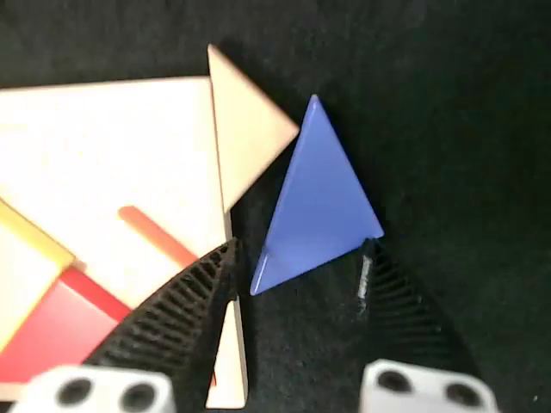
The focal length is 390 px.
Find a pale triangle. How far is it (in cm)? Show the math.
Pixel: (255, 131)
Edge pixels: (216, 128), (292, 120)
Apparent span = √((292 - 216)² + (128 - 120)²) = 76 px
True span ≈ 2.3 cm
Distance from the camera = focal length · true span / apparent span = 390 · 2.3 / 76 = 11.8 cm
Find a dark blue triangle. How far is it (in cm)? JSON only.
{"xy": [324, 217], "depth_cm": 12.4}
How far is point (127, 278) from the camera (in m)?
0.143
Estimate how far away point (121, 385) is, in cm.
7.4
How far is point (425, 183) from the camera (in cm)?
12.3
